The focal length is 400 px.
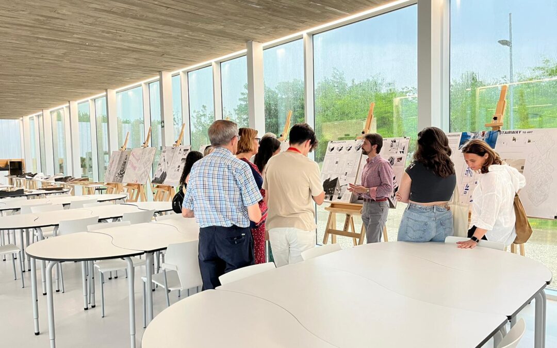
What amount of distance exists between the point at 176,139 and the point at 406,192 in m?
7.78

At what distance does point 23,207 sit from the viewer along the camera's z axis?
596 cm

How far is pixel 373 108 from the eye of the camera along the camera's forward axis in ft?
17.9

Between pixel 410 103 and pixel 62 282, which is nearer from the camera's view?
pixel 62 282

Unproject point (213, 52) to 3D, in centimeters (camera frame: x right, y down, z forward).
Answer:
(-128, -238, 791)

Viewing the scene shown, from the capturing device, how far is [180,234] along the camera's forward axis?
3.88m

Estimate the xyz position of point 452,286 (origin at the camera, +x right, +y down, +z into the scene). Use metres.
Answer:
(0.97, 0.63, 2.26)

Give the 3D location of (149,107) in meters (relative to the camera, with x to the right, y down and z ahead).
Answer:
(-3.56, -1.83, 11.14)

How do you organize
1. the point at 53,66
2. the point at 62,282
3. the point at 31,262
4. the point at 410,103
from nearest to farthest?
the point at 31,262 → the point at 62,282 → the point at 410,103 → the point at 53,66

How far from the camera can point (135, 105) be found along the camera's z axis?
11.8 metres

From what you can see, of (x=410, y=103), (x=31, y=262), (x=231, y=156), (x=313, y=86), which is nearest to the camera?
(x=231, y=156)

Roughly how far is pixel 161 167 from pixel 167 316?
283 inches

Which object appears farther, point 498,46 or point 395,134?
point 395,134

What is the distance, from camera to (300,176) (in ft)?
10.9

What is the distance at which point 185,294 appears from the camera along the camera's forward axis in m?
4.59

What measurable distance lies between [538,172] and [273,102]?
4.85m

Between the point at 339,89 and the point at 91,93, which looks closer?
the point at 339,89

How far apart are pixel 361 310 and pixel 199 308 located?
2.62ft

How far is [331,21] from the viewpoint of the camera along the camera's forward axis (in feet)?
20.8

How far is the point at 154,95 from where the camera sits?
1098 centimetres

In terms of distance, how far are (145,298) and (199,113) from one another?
6.29m

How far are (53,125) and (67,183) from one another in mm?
6134

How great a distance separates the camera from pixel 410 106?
578cm
